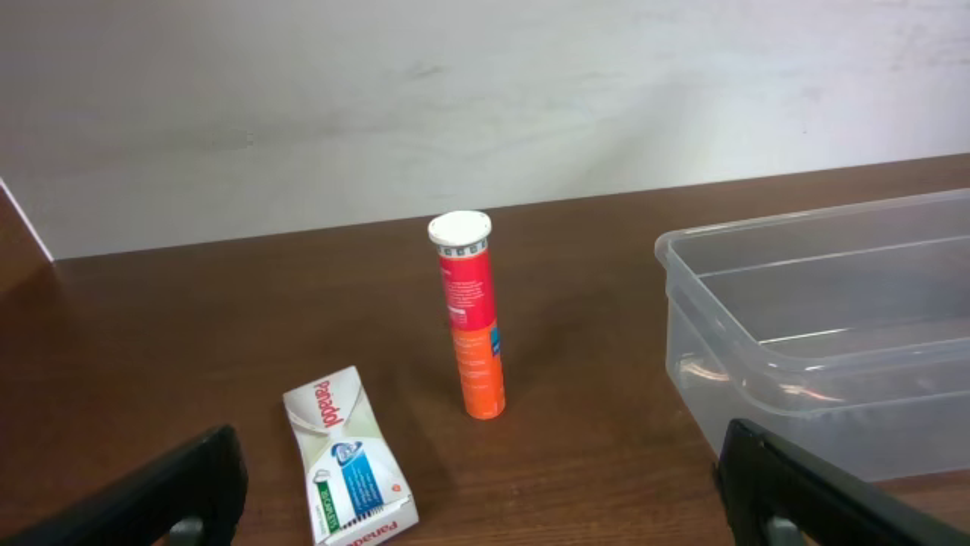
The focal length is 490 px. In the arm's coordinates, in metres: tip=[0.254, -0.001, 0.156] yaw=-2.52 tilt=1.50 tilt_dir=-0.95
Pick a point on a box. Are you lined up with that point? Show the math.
Box: pixel (358, 492)
Spot straight below the gripper: below the image
Offset right in the image ~ -0.078 m
Offset up in the image ~ 0.095 m
Image right, in the arm's axes = (cos(yaw), sin(yaw)) = (cos(-2.52), sin(-2.52)) = (-0.813, -0.582)
Image up, in the arm's axes = (-sin(yaw), cos(yaw)) = (0.582, -0.813)
Move = offset right * image right + offset up * image up = -0.078 * (-0.813, -0.582) + 0.095 * (0.582, -0.813) = (0.119, -0.032) m
Goal = tip + move = (0.254, -0.001) + (0.119, -0.032) = (0.373, -0.033) m
Length of the move = sqrt(0.119**2 + (-0.032)**2) = 0.123 m
Lined up (within 0.02 m)? 0.123 >= 0.02, so no
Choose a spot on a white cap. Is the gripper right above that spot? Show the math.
White cap: pixel (459, 228)
Spot straight below the gripper: below the image
Offset right in the image ~ -0.017 m
Offset up in the image ~ 0.178 m
Image right, in the arm's axes = (cos(yaw), sin(yaw)) = (cos(-2.52), sin(-2.52)) = (-0.813, -0.582)
Image up, in the arm's axes = (-sin(yaw), cos(yaw)) = (0.582, -0.813)
Move = offset right * image right + offset up * image up = -0.017 * (-0.813, -0.582) + 0.178 * (0.582, -0.813) = (0.117, -0.135) m
Goal = tip + move = (0.254, -0.001) + (0.117, -0.135) = (0.371, -0.136) m
Length of the move = sqrt(0.117**2 + (-0.135)**2) = 0.179 m
Lined up (within 0.02 m)? 0.179 >= 0.02, so no
